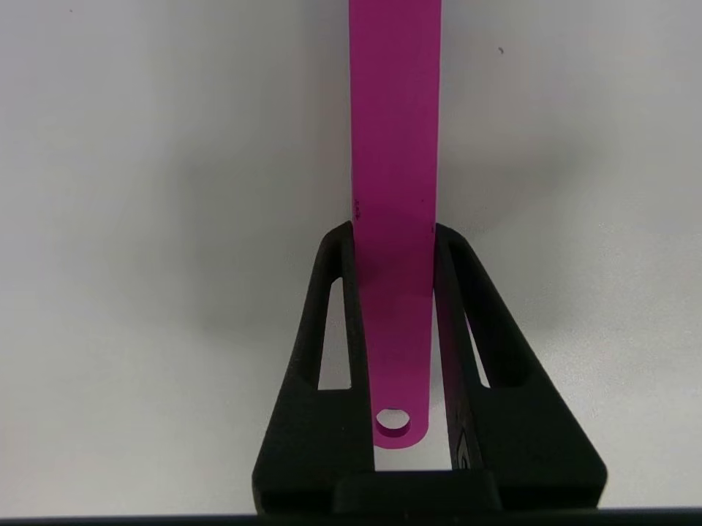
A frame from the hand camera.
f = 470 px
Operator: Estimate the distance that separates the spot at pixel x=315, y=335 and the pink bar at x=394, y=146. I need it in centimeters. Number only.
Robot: 4.4
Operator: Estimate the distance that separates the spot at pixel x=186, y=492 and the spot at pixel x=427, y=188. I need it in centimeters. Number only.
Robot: 13.0
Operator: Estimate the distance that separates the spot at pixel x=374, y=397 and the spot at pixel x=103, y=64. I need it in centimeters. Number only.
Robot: 11.2
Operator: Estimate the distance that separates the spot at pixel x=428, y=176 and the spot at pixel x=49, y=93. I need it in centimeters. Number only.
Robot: 10.3
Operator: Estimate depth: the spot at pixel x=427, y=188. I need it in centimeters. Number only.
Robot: 10.6
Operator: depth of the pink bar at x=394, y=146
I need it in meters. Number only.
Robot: 0.103
